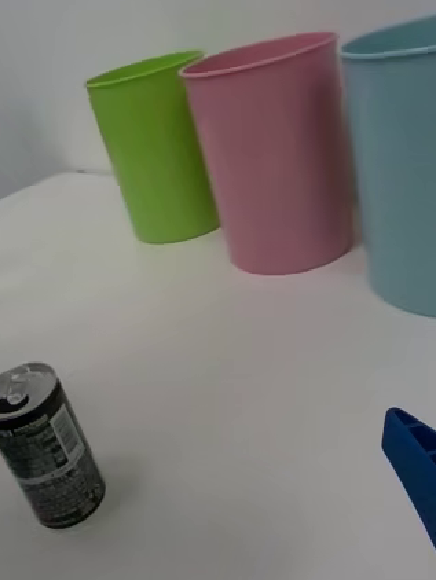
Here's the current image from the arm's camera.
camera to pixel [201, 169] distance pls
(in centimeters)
approx. 70.2 cm
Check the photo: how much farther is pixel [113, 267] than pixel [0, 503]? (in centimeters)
approx. 32.1 cm
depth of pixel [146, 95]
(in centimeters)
approx. 63.6 cm
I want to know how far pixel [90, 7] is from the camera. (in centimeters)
approx. 86.3 cm
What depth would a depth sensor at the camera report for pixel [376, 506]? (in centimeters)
approx. 33.0 cm
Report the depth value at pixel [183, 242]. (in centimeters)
approx. 72.8 cm
